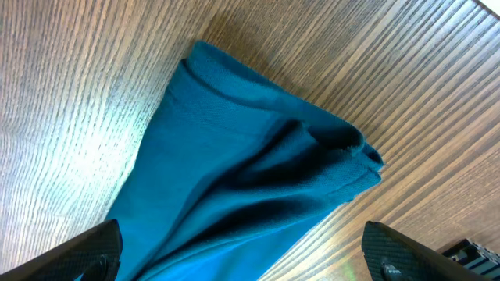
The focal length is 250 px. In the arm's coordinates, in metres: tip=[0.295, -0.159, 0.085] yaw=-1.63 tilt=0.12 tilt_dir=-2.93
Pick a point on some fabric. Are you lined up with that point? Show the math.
Fabric: pixel (252, 162)
Where the gripper would land: (244, 130)
Offset right in the image ≈ 0.006 m
Offset up in the image ≈ -0.027 m
Image right, in the arm's axes = (cos(yaw), sin(yaw)) = (cos(-1.63), sin(-1.63)) = (-0.059, -0.998)
Image up, in the arm's axes = (-sin(yaw), cos(yaw)) = (0.998, -0.059)
Move = offset right × image right + offset up × image up = 0.006 × (-0.059, -0.998) + (-0.027) × (0.998, -0.059) = (-0.027, -0.004) m
New position = tip + move = (0.295, -0.159) + (-0.027, -0.004) = (0.268, -0.163) m
Length of the move = √((-0.027)² + (-0.004)²) = 0.027 m
Lined up (within 0.02 m)? 0.027 ≥ 0.02, so no
